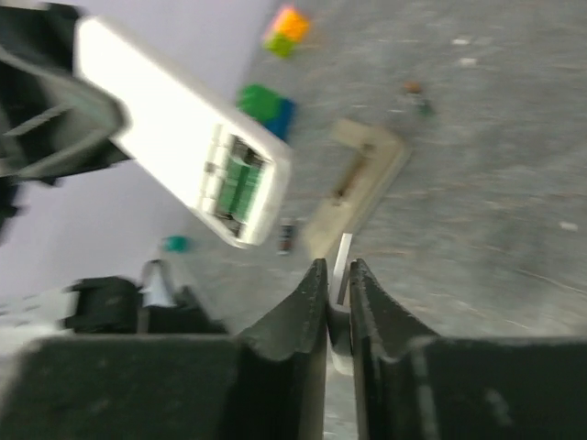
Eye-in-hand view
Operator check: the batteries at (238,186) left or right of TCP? left
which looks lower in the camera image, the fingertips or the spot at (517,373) the spot at (517,373)
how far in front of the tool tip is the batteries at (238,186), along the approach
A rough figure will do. approximately 4 cm
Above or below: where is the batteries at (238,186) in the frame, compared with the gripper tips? above
